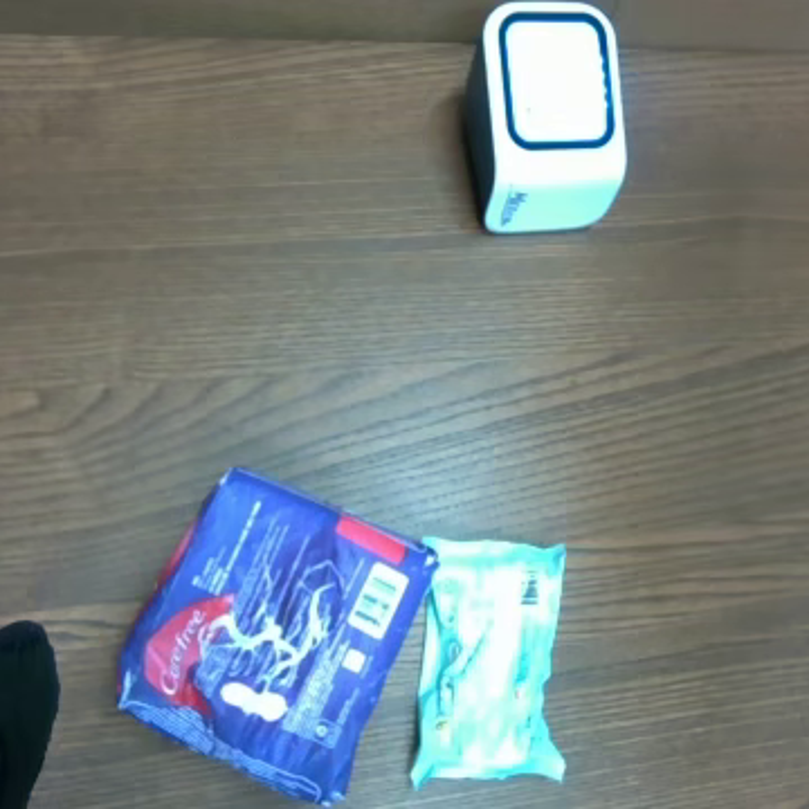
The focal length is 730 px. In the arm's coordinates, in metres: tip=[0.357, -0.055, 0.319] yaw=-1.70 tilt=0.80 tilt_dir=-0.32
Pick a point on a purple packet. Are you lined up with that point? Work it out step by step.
Purple packet: pixel (275, 619)
Spot straight below the gripper: (315, 656)
Gap right in the image ~ -0.019 m
Gap up in the image ~ 0.017 m
Image right, in the arm's axes = (cos(yaw), sin(yaw)) = (cos(-1.70), sin(-1.70)) = (-0.129, -0.992)
Image up, in the arm's axes = (-sin(yaw), cos(yaw)) = (0.992, -0.129)
Move = gap right * image right + gap up * image up = -0.019 * (-0.129, -0.992) + 0.017 * (0.992, -0.129) = (0.019, 0.017) m
New position = tip + move = (0.357, -0.055) + (0.019, 0.017) = (0.376, -0.038) m
Length of the move = sqrt(0.019**2 + 0.017**2) = 0.025 m
Lined up (within 0.02 m)? 0.025 >= 0.02, so no
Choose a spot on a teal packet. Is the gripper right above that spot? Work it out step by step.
Teal packet: pixel (495, 596)
Spot straight below the gripper: (315, 656)
Gap right in the image ~ 0.099 m
Gap up in the image ~ 0.032 m
Image right, in the arm's axes = (cos(yaw), sin(yaw)) = (cos(-1.70), sin(-1.70)) = (-0.129, -0.992)
Image up, in the arm's axes = (-sin(yaw), cos(yaw)) = (0.992, -0.129)
Move = gap right * image right + gap up * image up = 0.099 * (-0.129, -0.992) + 0.032 * (0.992, -0.129) = (0.019, -0.102) m
New position = tip + move = (0.357, -0.055) + (0.019, -0.102) = (0.376, -0.157) m
Length of the move = sqrt(0.019**2 + (-0.102)**2) = 0.104 m
Lined up (within 0.02 m)? 0.104 >= 0.02, so no
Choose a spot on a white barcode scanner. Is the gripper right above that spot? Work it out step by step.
White barcode scanner: pixel (544, 86)
Spot straight below the gripper: (315, 656)
Gap right in the image ~ 0.122 m
Gap up in the image ~ 0.334 m
Image right, in the arm's axes = (cos(yaw), sin(yaw)) = (cos(-1.70), sin(-1.70)) = (-0.129, -0.992)
Image up, in the arm's axes = (-sin(yaw), cos(yaw)) = (0.992, -0.129)
Move = gap right * image right + gap up * image up = 0.122 * (-0.129, -0.992) + 0.334 * (0.992, -0.129) = (0.316, -0.164) m
New position = tip + move = (0.357, -0.055) + (0.316, -0.164) = (0.673, -0.219) m
Length of the move = sqrt(0.316**2 + (-0.164)**2) = 0.356 m
Lined up (within 0.02 m)? 0.356 >= 0.02, so no
